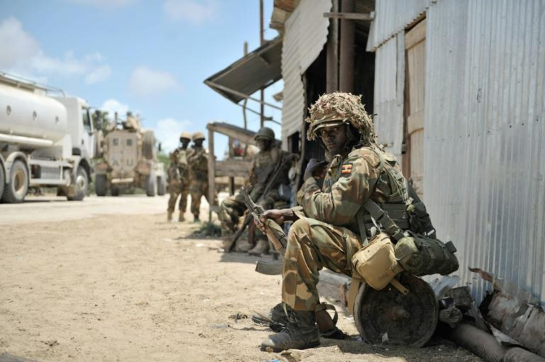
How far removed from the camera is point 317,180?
4.10m

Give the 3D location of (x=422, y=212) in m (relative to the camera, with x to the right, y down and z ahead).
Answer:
(0.96, 0.20, 3.62)

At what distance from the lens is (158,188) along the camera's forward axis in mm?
29531

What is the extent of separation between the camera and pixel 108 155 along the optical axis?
25.8m

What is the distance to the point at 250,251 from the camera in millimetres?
8570

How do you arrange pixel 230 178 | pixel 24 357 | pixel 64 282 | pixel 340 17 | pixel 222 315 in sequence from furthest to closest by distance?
pixel 230 178 → pixel 340 17 → pixel 64 282 → pixel 222 315 → pixel 24 357

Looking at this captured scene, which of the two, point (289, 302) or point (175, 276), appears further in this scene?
point (175, 276)

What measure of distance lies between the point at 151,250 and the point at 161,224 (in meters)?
4.46

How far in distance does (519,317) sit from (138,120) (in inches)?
1019

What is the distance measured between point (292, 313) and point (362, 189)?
2.95ft

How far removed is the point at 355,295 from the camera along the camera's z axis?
3541 millimetres

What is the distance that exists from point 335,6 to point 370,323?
16.1 feet

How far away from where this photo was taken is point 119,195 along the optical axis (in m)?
28.1

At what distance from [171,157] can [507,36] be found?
11.0m

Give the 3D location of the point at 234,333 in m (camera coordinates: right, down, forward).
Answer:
(-0.26, 1.07, 3.98)

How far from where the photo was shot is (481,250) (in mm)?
3896

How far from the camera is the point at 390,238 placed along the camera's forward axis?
11.3 ft

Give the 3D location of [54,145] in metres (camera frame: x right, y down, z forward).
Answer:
(-7.50, -1.23, 19.55)

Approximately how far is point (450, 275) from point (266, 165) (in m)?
4.75

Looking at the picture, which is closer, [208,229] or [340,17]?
[340,17]

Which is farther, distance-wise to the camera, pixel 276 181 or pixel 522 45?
pixel 276 181

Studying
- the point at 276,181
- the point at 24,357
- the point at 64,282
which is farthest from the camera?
the point at 276,181

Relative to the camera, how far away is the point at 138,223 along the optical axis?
42.2ft
